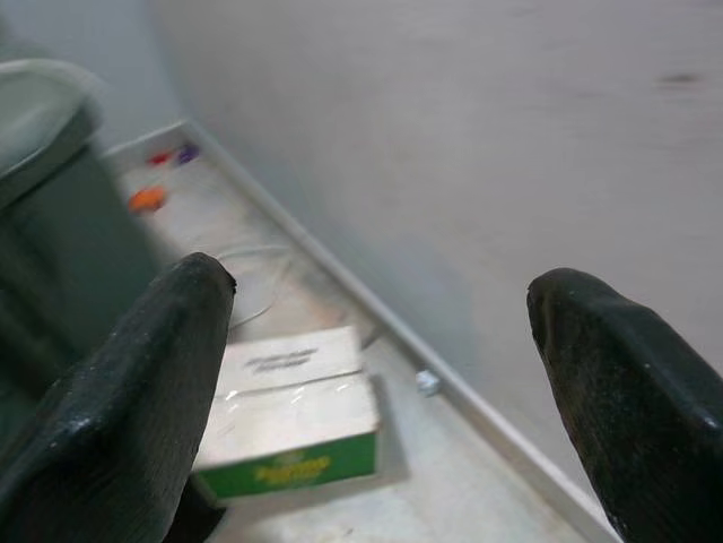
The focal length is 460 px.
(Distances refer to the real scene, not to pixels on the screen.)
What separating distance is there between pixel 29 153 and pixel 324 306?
2.009 feet

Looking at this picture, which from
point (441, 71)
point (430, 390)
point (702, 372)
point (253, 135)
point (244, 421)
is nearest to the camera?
point (702, 372)

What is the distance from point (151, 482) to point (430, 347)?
78.0cm

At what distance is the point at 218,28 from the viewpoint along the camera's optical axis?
0.892m

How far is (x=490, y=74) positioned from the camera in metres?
0.421

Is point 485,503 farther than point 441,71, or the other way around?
point 485,503

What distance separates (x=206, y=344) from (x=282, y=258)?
106.2 centimetres

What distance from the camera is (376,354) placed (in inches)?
36.47

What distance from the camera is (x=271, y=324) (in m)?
1.004

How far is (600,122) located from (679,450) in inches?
14.17

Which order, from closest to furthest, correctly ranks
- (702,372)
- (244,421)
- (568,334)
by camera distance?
(702,372), (568,334), (244,421)

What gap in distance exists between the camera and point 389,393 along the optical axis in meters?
0.871

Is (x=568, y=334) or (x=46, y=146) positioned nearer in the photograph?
(x=568, y=334)

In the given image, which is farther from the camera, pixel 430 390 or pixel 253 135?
pixel 253 135

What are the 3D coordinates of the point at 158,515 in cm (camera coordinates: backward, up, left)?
(-6.9, -3.8, 3.1)

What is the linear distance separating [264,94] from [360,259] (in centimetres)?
36.5

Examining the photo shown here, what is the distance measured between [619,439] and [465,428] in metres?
0.801

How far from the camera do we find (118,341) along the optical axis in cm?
6.8

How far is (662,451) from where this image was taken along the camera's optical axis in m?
0.061

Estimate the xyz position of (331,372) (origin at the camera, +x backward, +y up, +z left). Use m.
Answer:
(-0.734, -0.172, 0.050)

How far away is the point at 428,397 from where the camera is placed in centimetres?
85.7

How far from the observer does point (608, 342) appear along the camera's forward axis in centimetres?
7.2

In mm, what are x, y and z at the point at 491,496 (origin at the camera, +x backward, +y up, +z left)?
(-736, -374, -210)
